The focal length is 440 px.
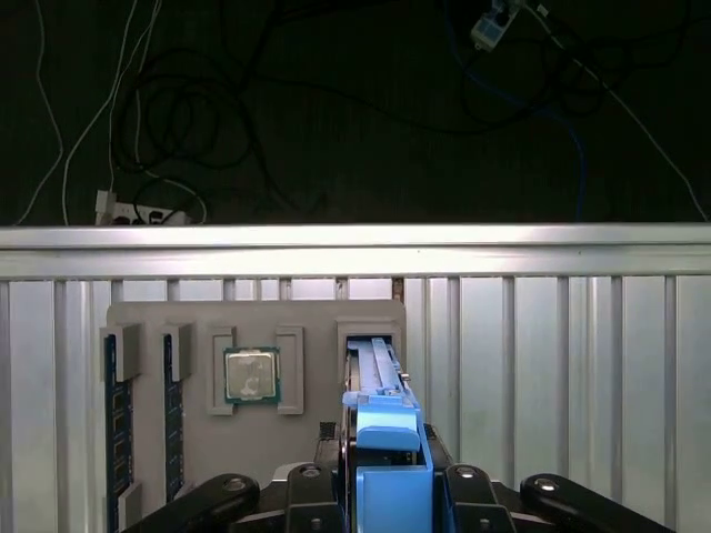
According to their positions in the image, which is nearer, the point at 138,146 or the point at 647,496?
the point at 647,496

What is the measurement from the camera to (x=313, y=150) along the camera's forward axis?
1.145 metres

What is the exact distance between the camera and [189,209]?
45.05 inches

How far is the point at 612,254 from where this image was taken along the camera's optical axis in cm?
31.7

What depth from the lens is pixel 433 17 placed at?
114.2 cm

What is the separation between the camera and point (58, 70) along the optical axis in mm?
1147

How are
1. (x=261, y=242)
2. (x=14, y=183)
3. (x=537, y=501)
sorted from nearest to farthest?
(x=537, y=501) → (x=261, y=242) → (x=14, y=183)

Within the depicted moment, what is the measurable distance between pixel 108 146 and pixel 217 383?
1.097m

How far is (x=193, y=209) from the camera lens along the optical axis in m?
1.144

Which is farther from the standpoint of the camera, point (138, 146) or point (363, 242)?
point (138, 146)

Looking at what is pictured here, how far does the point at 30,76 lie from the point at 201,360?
1272 millimetres

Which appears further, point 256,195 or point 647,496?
point 256,195

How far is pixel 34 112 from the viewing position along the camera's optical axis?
114.7 cm

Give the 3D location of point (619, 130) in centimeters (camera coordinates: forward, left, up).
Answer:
(116.1, -70.4, 37.9)

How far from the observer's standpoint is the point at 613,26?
1152 millimetres

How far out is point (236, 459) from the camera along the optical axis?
0.305 m

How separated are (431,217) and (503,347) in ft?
2.830

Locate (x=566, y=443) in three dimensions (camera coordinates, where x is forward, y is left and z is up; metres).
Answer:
(0.318, -0.154, -0.125)

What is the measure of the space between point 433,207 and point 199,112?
66.2 centimetres

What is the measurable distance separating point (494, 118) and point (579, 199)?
311 millimetres

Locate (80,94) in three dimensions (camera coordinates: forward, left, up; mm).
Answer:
(1147, 727, 469)

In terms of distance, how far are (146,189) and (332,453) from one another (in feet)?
3.888

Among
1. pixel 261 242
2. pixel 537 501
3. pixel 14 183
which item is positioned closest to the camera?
pixel 537 501
